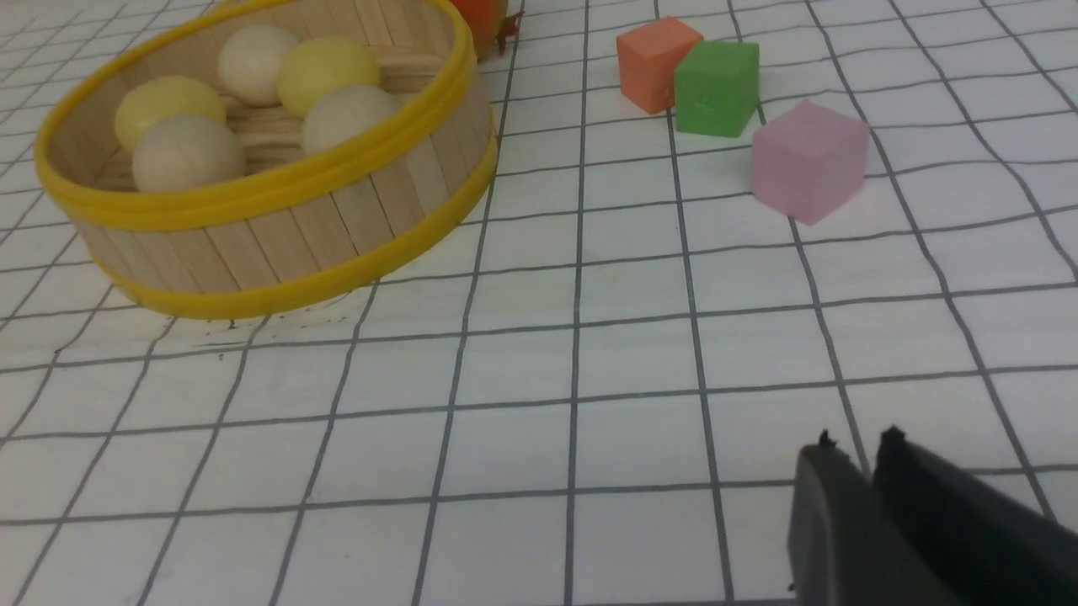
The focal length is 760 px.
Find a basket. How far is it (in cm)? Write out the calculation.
Location: (279, 219)
Opposite edges: (58, 207), (488, 100)
Size in the image = √((488 - 58)² + (207 - 100)²) = 443 px
Actual size ≈ 20.1 cm
Distance from the camera = focal length · actual size / size in the image = 760 · 20.1 / 443 = 34.5 cm
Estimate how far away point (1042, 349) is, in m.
0.266
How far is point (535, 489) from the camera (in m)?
0.259
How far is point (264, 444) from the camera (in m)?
0.294
